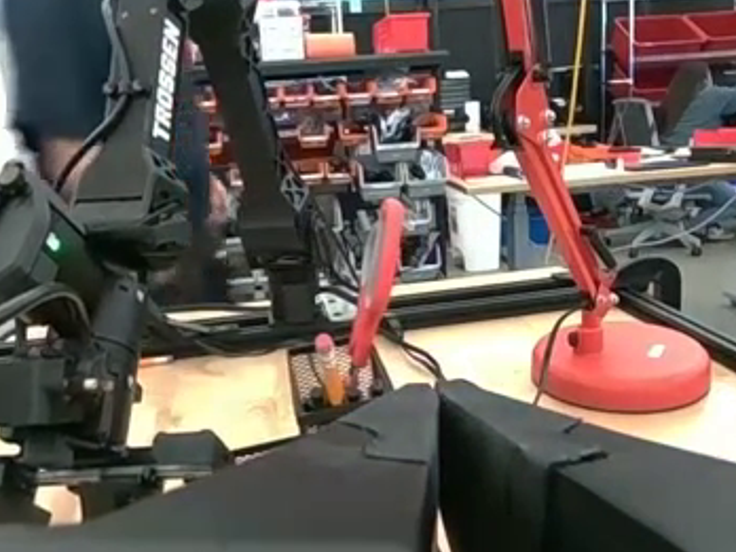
the surface at (646, 303) / the surface at (493, 248) distance ... 202 cm
distance camera to the surface at (322, 70) ... 219 cm
distance camera to the surface at (347, 214) ... 225 cm
depth to the surface at (576, 305) ... 77 cm
measured depth of the surface at (493, 248) ... 274 cm
sensor-to-surface at (352, 168) distance ... 225 cm
the surface at (646, 303) or the surface at (644, 85) nearer camera ... the surface at (646, 303)
